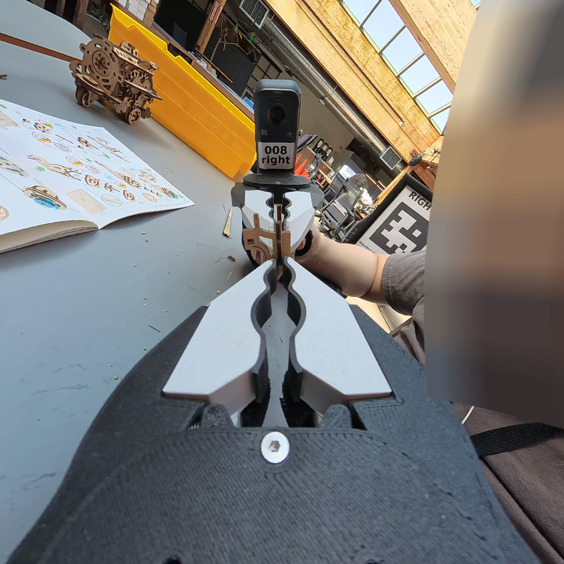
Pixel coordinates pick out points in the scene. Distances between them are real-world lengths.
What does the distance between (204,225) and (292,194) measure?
0.426 feet

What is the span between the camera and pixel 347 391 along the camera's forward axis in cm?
6.4

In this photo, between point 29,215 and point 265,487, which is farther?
point 29,215

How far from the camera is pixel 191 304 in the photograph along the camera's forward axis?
196mm

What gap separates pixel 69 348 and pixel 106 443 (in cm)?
9.5

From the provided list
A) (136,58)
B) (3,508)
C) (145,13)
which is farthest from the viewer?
(145,13)

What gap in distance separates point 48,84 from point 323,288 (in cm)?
42.6

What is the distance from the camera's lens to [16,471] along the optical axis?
0.086 meters

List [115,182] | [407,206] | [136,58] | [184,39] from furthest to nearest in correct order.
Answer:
[184,39] > [407,206] > [136,58] > [115,182]

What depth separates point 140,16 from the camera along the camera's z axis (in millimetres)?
2328

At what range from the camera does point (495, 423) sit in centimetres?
20.9

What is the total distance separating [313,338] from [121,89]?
434 mm

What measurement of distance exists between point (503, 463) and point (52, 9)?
3.641 m

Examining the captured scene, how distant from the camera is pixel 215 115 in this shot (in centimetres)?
43.8

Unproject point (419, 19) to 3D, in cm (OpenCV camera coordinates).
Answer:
(176.7, -338.5, 305.1)

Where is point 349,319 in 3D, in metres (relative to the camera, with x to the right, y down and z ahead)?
(0.025, 0.014, 0.088)

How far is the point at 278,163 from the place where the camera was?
269 millimetres

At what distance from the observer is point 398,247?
80.4cm

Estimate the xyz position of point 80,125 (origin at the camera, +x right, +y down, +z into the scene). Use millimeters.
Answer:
(-228, -178, 269)

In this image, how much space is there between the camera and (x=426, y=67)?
4.870m

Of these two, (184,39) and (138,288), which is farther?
(184,39)

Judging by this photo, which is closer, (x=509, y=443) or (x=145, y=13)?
(x=509, y=443)

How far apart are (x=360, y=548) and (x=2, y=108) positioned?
0.339 metres
